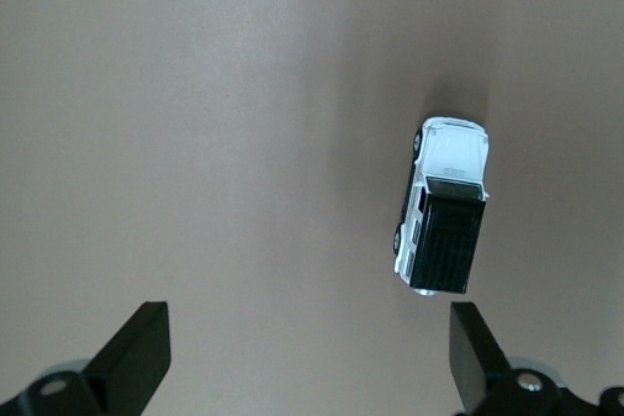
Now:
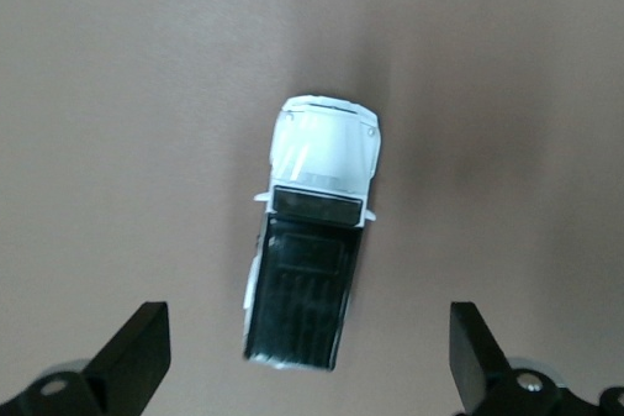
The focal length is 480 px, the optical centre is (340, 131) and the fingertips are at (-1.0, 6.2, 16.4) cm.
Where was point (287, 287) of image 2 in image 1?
[440, 240]
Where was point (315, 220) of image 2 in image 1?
[455, 197]
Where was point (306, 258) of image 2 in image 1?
[451, 221]
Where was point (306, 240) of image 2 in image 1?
[451, 210]
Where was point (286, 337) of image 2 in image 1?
[438, 272]
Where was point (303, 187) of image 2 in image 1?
[444, 177]
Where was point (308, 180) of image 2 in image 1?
[446, 173]
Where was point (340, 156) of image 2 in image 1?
[465, 157]
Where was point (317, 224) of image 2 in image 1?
[457, 199]
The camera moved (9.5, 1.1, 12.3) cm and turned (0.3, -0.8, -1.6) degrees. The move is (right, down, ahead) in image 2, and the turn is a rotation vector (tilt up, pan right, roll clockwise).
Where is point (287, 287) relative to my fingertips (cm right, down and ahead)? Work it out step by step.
In image 1: (440, 240)
Lens distortion: small
Without the rotation = (440, 240) rotated by (-0.3, 0.8, 1.6) degrees = (444, 246)
Shift in x = 444 - 287 = 157 px
Pixels from centre = 444 - 340 = 104 px
Depth = (focal length * move right - pixels from centre * move ahead) / shift = (480 * 9.5 - 104 * 12.3) / 157 = (4560 - 1279.2) / 157 = 3280.8 / 157 = 20.9 cm
Right of the camera = (x - centre x) * depth / focal length = (287 - 340) * 20.9 / 480 = -2.3 cm
Down from the camera = (y - centre y) * depth / focal length = (287 - 131) * 20.9 / 480 = 6.8 cm
Offset = (right, down, depth) - fingertips = (-2.3, 6.8, 20.9) - (-1.0, 6.2, 16.4) = (-1.3, 0.6, 4.5) cm
Between the fingers? no
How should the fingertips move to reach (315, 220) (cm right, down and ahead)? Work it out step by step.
In image 1: (455, 197)
Lens distortion: small
Without the rotation = (455, 197) rotated by (-0.3, 0.8, 1.6) degrees = (460, 203)
Shift in x = 460 - 315 = 145 px
Pixels from centre = 460 - 340 = 120 px
Depth = (focal length * move right - pixels from centre * move ahead) / shift = (480 * 9.5 - 120 * 12.3) / 145 = (4560 - 1476) / 145 = 3084 / 145 = 21.3 cm
Right of the camera = (x - centre x) * depth / focal length = (315 - 340) * 21.3 / 480 = -1.1 cm
Down from the camera = (y - centre y) * depth / focal length = (220 - 131) * 21.3 / 480 = 3.9 cm
Offset = (right, down, depth) - fingertips = (-1.1, 3.9, 21.3) - (-1.0, 6.2, 16.4) = (-0.1, -2.3, 4.9) cm
Between the fingers? no
